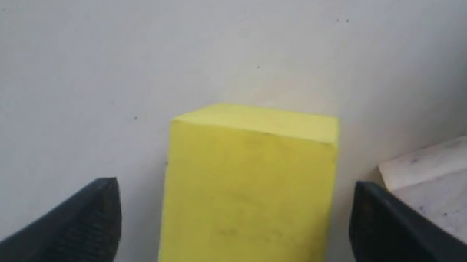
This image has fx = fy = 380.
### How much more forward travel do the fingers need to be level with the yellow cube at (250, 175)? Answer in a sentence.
The gripper's remaining advance to be level with the yellow cube is 8 millimeters.

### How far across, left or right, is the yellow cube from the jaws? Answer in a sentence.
In the left-right direction, the yellow cube is displaced from the claw by 3 millimeters to the right.

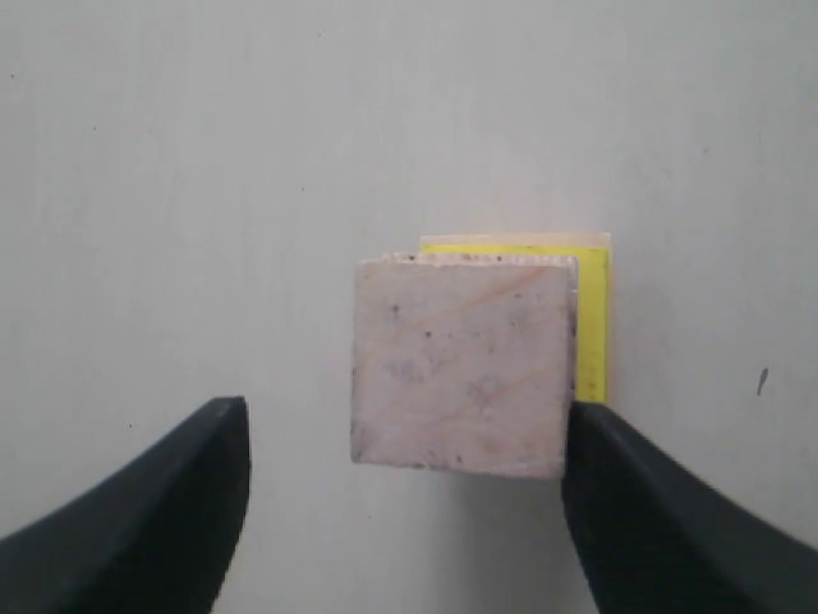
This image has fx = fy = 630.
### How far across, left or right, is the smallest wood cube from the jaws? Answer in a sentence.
In the left-right direction, the smallest wood cube is displaced from the claw by 9 millimeters to the right.

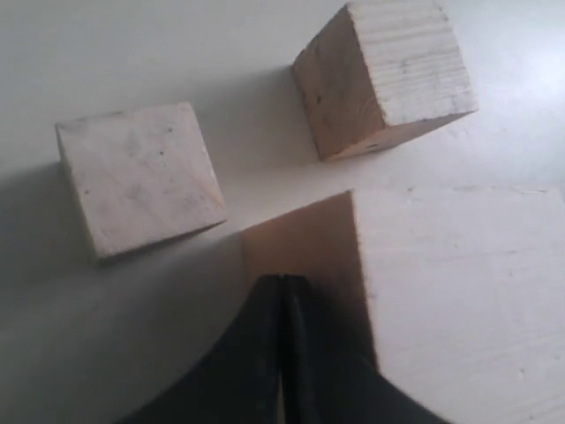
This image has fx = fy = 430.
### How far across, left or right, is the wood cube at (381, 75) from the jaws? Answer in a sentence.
In the left-right direction, the wood cube at (381, 75) is displaced from the claw by 35 millimeters to the right.

